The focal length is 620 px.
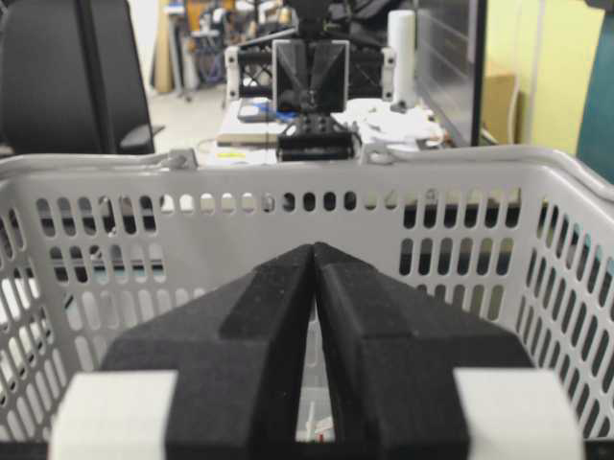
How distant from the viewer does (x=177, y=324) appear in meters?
0.092

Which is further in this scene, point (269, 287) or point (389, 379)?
point (269, 287)

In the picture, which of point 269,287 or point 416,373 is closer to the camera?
point 416,373

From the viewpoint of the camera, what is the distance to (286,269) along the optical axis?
0.417ft

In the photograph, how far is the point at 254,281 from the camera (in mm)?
117

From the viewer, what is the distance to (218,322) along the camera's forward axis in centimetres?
9.3

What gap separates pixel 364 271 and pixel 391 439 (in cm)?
5.2

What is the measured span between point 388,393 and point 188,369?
0.083ft

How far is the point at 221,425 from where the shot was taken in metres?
0.077

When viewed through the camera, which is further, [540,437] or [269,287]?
[269,287]

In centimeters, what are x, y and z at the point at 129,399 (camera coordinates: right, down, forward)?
(-2.1, 2.0, 7.7)

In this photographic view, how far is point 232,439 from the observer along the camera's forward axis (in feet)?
0.251

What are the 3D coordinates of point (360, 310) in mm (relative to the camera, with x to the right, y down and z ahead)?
(9, 12, 101)

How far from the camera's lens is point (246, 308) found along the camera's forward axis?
101 mm

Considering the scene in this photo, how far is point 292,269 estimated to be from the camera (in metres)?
0.127

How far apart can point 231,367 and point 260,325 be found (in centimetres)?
1.4

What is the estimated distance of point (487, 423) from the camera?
0.077 meters

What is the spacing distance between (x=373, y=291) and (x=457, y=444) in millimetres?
38

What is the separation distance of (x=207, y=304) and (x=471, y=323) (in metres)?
0.042

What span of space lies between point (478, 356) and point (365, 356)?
0.015 m

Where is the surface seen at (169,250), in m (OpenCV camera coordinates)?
(-0.108, 0.009, 0.503)
